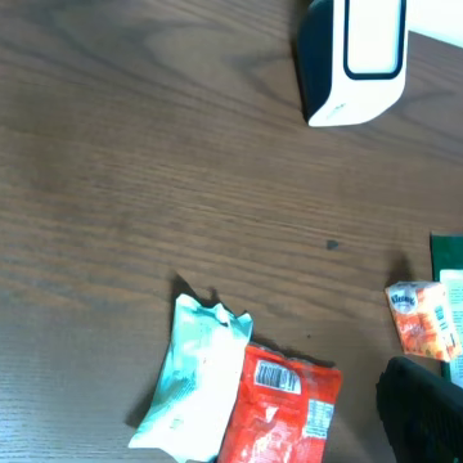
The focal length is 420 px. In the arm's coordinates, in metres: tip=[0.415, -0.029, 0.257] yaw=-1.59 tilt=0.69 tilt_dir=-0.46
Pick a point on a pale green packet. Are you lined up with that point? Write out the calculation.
Pale green packet: pixel (183, 425)
Where the gripper would land, going straight down: (68, 320)
Offset right in the image ≈ 0.092 m
Offset up in the image ≈ -0.083 m
Image right, in the arm's axes = (cos(yaw), sin(yaw)) = (cos(-1.59), sin(-1.59)) = (-0.019, -1.000)
Image up, in the arm's axes = (-sin(yaw), cos(yaw)) = (1.000, -0.019)
Move = offset right × image right + offset up × image up = 0.092 × (-0.019, -1.000) + (-0.083) × (1.000, -0.019) = (-0.085, -0.090) m
New position = tip + move = (0.415, -0.029) + (-0.085, -0.090) = (0.330, -0.119) m
Length of the move = √((-0.085)² + (-0.090)²) = 0.124 m
Lined up (within 0.02 m)? 0.124 ≥ 0.02, so no
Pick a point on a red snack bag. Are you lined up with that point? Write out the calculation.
Red snack bag: pixel (290, 387)
Where the gripper would land, going straight down: (68, 320)
Offset right in the image ≈ 0.189 m
Offset up in the image ≈ -0.058 m
Image right, in the arm's axes = (cos(yaw), sin(yaw)) = (cos(-1.59), sin(-1.59)) = (-0.019, -1.000)
Image up, in the arm's axes = (-sin(yaw), cos(yaw)) = (1.000, -0.019)
Move = offset right × image right + offset up × image up = 0.189 × (-0.019, -1.000) + (-0.058) × (1.000, -0.019) = (-0.062, -0.188) m
New position = tip + move = (0.415, -0.029) + (-0.062, -0.188) = (0.353, -0.217) m
Length of the move = √((-0.062)² + (-0.188)²) = 0.198 m
Lined up (within 0.02 m)? 0.198 ≥ 0.02, so no
